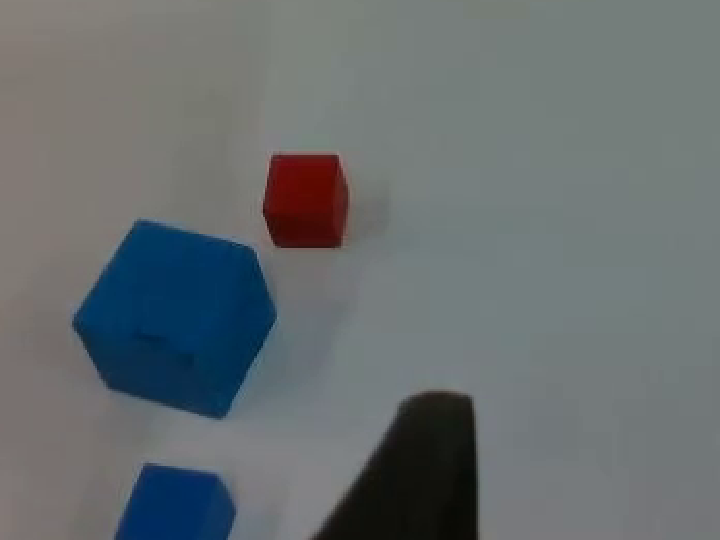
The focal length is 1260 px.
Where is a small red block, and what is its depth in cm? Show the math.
Location: (307, 195)
Opposite edges: (305, 156), (305, 247)
Size in pixels = 247 - 156 = 91 px
Real size ≈ 3.9 cm
Distance from the camera = focal length × real size / size in pixels = 1260 × 3.9 / 91 = 54.0 cm
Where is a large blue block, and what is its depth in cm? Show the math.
Location: (172, 323)
Opposite edges: (134, 394), (216, 239)
Size in pixels = √((216 - 134)² + (394 - 239)²) = 175 px
Real size ≈ 6.9 cm
Distance from the camera = focal length × real size / size in pixels = 1260 × 6.9 / 175 = 49.7 cm
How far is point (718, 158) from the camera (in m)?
0.581
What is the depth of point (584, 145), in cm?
58.6
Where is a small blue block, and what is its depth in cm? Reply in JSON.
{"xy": [172, 530], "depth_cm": 43.6}
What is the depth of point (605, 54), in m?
0.626
